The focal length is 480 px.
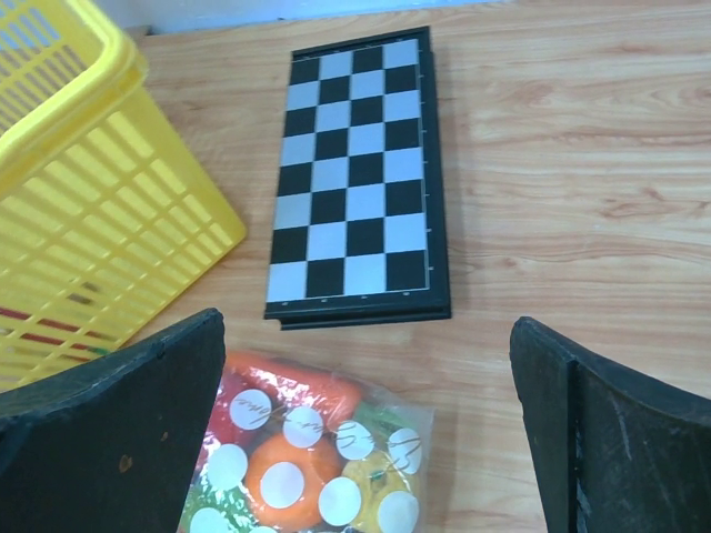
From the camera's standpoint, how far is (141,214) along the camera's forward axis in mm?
377

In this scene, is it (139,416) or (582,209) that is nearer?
(139,416)

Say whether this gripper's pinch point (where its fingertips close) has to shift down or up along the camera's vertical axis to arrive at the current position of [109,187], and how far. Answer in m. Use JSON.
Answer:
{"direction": "up", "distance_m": 0.072}

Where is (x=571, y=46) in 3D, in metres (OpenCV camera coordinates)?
(0.230, -0.235, 0.490)

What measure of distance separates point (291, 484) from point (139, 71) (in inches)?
11.00

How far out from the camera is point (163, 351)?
112mm

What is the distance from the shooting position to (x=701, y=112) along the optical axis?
420mm

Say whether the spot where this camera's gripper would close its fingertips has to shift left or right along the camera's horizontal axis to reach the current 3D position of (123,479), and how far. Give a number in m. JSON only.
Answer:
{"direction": "left", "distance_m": 0.048}

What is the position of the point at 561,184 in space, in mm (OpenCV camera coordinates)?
(191, -76, 429)

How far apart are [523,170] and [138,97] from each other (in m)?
0.33

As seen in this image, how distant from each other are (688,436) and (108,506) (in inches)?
3.77

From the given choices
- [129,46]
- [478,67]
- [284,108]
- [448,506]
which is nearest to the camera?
[129,46]

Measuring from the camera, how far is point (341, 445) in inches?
13.35

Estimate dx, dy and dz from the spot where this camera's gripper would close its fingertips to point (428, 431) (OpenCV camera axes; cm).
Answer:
(4.8, 9.8, 18.2)

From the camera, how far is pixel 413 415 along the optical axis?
1.073ft

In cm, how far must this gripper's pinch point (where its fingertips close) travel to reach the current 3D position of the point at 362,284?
25.2

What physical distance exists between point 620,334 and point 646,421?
0.34 metres

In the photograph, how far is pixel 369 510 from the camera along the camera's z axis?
311mm

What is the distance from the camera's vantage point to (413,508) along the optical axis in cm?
31.1

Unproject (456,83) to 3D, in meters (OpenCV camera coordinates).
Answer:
(0.110, -0.198, 0.509)

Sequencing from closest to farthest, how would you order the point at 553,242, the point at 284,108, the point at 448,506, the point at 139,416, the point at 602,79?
the point at 139,416 < the point at 448,506 < the point at 553,242 < the point at 602,79 < the point at 284,108

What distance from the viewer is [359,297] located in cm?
39.8

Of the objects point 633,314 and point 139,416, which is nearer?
point 139,416

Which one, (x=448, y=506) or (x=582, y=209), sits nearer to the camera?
(x=448, y=506)

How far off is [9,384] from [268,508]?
0.834 feet

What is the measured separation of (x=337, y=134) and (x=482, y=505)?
0.35 metres

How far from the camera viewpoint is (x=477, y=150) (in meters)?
0.47
